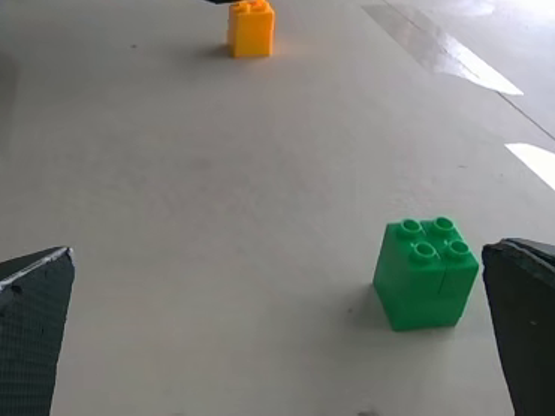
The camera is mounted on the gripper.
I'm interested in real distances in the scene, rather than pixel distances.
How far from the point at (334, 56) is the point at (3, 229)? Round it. ~30 centimetres.
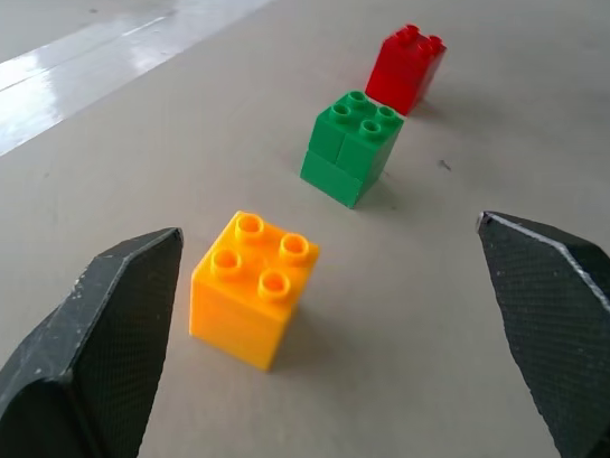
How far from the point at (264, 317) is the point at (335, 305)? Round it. ~5 centimetres.
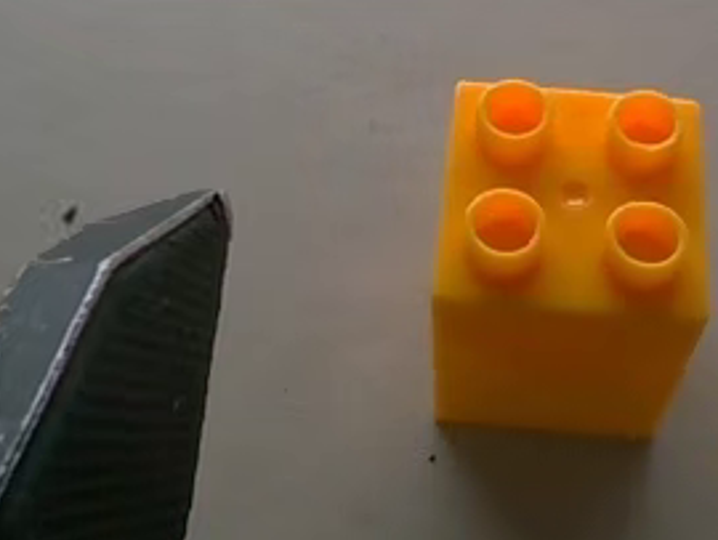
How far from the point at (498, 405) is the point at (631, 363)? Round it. ~2 centimetres.
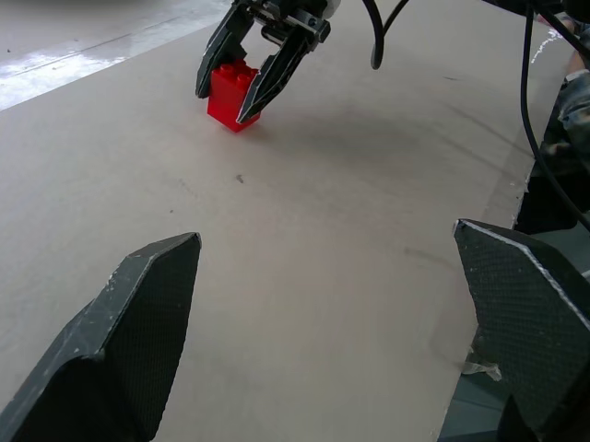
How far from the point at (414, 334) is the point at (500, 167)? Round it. ~18 centimetres.
